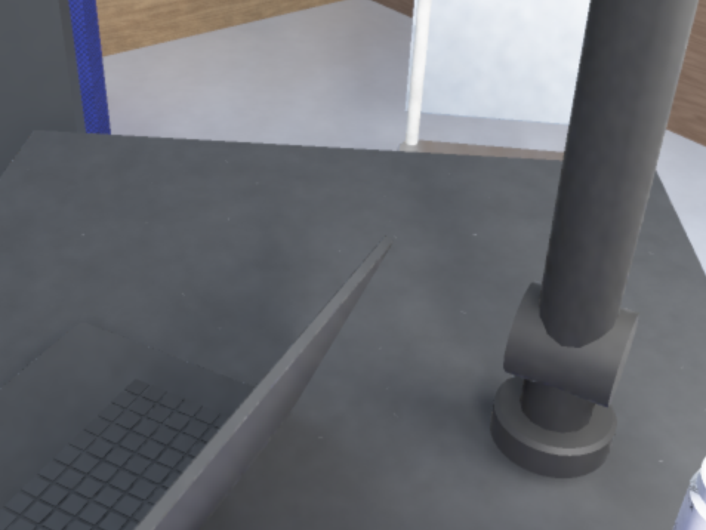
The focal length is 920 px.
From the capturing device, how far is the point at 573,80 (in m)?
1.934

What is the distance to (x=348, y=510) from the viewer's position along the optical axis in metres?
0.736

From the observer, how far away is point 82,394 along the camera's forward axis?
0.812 meters

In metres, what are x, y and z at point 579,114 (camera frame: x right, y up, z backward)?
(0.147, 0.097, -0.600)

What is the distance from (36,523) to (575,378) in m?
0.430

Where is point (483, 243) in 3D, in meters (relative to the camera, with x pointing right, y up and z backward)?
(0.151, 0.025, -1.067)

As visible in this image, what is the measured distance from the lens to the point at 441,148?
80.02 inches

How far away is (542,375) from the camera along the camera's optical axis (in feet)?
2.418

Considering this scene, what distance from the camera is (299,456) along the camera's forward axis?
780 millimetres

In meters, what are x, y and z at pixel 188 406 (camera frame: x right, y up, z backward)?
(-0.145, -0.125, -0.805)

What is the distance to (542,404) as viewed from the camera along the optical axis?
0.763 meters

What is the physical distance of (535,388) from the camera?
30.03 inches

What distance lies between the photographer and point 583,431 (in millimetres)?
774
